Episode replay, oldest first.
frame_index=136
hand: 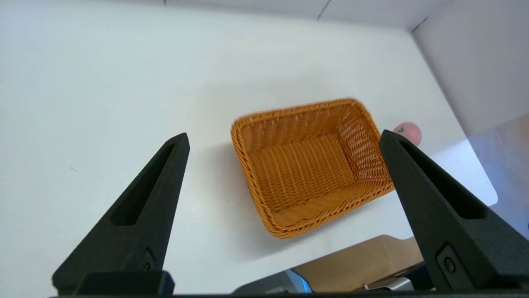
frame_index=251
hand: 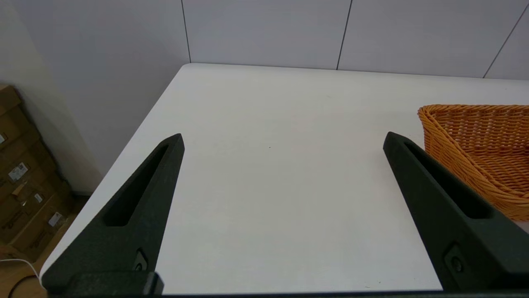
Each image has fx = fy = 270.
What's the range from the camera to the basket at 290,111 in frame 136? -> 46.7 centimeters
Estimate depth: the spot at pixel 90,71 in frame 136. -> 45.9 centimeters
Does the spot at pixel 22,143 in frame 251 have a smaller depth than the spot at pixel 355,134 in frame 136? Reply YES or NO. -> NO
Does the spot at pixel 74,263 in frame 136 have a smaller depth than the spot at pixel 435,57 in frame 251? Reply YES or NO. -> YES
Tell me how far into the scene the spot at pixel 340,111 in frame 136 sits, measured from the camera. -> 53.5 centimeters
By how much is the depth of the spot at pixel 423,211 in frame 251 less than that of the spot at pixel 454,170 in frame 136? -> 63.8 centimeters
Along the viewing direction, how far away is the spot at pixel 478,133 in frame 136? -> 80.1 centimeters
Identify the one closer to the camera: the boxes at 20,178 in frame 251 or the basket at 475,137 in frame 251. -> The basket
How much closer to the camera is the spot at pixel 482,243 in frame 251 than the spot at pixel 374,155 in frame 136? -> 45.7 centimeters
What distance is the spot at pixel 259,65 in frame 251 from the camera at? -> 71.8 centimeters
